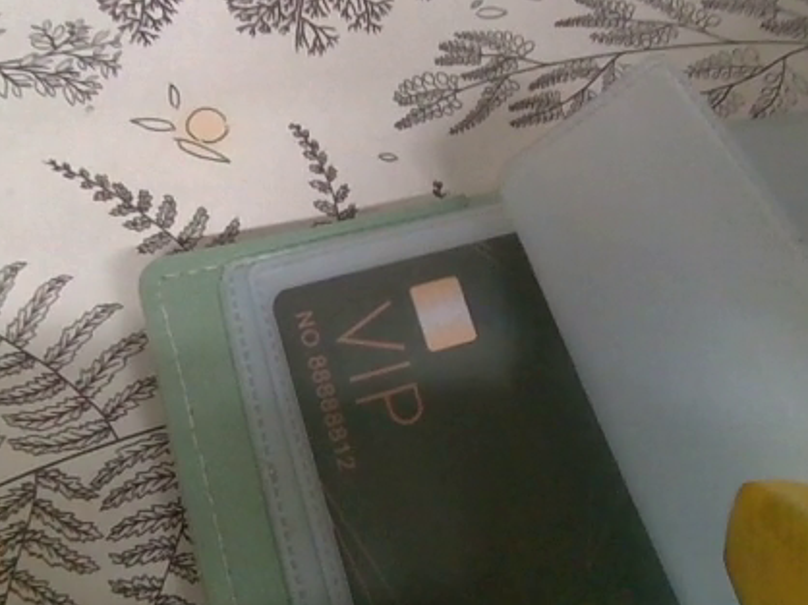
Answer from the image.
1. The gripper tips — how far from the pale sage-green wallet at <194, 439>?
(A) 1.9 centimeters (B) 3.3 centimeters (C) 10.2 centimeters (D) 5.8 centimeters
(B) 3.3 centimeters
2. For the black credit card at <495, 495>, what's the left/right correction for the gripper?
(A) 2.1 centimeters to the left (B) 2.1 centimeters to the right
(B) 2.1 centimeters to the right
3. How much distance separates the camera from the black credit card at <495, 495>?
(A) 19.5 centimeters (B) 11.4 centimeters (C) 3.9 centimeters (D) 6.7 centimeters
(B) 11.4 centimeters
